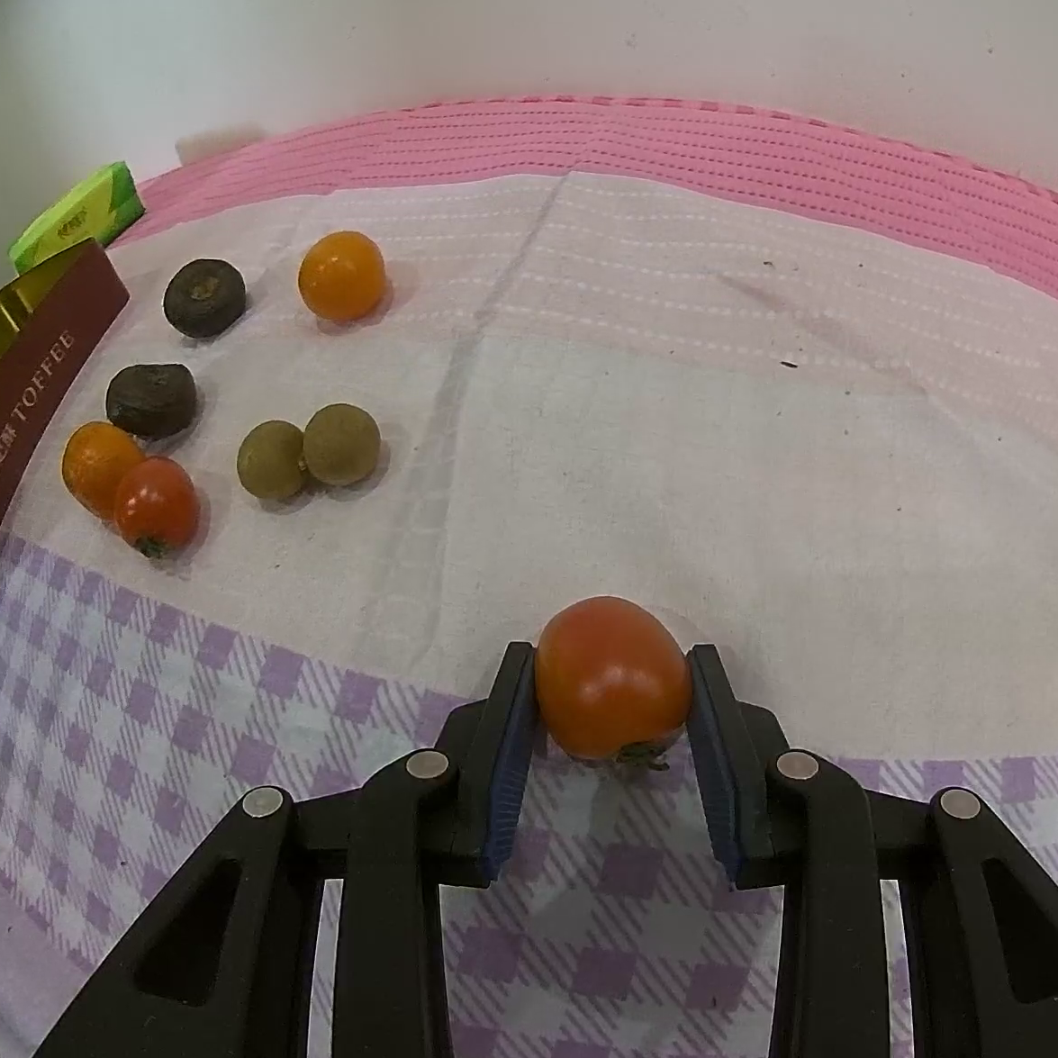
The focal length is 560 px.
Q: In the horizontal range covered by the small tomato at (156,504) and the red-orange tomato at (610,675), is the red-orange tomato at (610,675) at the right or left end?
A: right
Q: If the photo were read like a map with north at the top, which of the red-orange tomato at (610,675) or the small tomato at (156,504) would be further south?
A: the red-orange tomato
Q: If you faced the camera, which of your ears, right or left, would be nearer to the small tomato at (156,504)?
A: right
